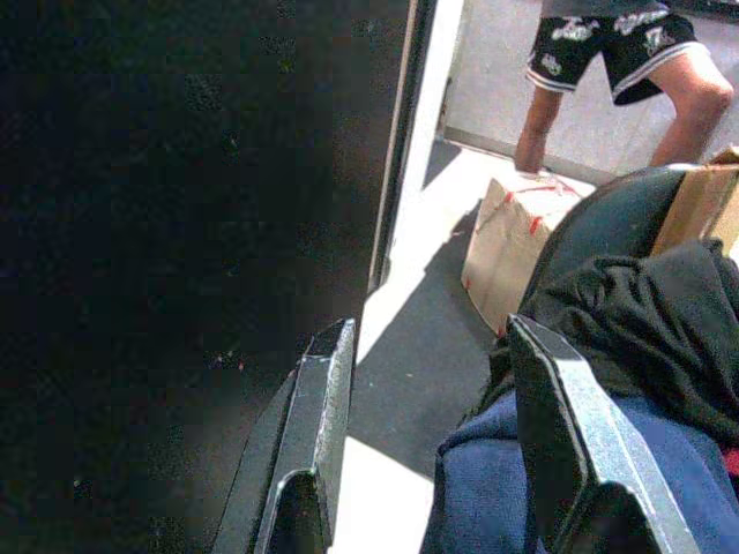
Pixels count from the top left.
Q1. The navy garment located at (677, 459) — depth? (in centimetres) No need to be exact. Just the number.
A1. 22

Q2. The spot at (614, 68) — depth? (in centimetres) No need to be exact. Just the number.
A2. 114

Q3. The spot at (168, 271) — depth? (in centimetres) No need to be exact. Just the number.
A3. 18

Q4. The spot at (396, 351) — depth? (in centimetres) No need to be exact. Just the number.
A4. 108

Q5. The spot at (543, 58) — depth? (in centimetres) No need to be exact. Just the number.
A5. 116

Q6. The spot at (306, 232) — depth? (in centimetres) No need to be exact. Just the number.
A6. 29

